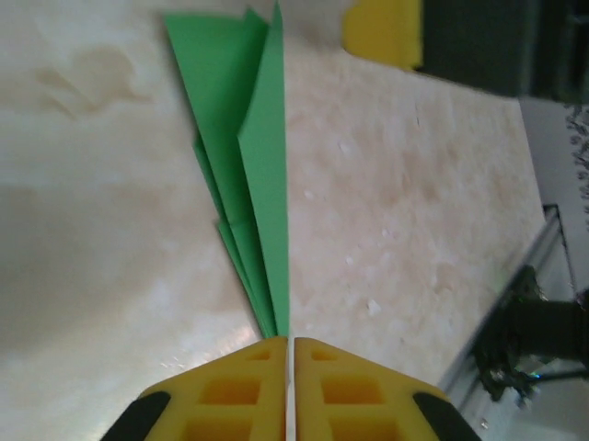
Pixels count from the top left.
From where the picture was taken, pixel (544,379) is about 0.433 m away.
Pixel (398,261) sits 0.286 m from the camera.
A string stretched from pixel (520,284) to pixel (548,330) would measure 0.081 m.
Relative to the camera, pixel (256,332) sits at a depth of 0.192 m.
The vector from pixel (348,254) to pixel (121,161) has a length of 0.154 m.
